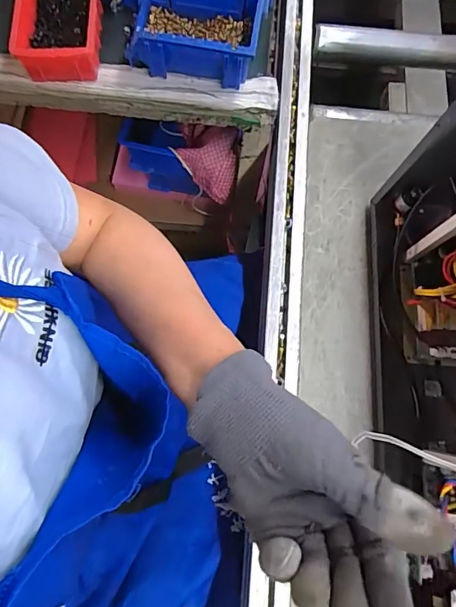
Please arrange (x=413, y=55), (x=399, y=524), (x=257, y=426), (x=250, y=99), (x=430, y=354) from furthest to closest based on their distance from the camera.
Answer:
(x=413, y=55) > (x=250, y=99) > (x=430, y=354) > (x=257, y=426) > (x=399, y=524)

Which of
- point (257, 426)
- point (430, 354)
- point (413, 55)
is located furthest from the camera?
point (413, 55)

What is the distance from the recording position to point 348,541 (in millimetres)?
250

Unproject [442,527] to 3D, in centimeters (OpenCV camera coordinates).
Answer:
(10.0, 10.3, 21.3)

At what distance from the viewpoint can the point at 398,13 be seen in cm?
70.2

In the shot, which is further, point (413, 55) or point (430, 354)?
point (413, 55)

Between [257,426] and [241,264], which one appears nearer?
[257,426]

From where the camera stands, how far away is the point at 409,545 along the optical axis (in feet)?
0.701

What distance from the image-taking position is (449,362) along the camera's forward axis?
0.491m

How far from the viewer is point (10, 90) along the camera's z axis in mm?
532

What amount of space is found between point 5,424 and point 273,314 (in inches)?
13.62

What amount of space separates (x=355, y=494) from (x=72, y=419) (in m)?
0.176

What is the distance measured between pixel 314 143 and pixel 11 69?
1.336 ft

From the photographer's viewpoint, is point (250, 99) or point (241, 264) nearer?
point (250, 99)

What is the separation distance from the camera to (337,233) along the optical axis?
20.94 inches

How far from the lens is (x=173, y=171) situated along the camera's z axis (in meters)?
0.763

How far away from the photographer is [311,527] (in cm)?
25.6

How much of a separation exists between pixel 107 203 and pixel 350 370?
0.329 metres

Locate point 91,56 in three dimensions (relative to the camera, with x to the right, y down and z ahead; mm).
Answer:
(-163, -295, 488)

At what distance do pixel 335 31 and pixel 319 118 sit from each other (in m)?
0.169

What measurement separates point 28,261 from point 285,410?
0.562 feet

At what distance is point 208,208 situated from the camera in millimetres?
876

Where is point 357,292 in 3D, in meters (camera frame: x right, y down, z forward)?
(0.155, -0.014, 0.521)
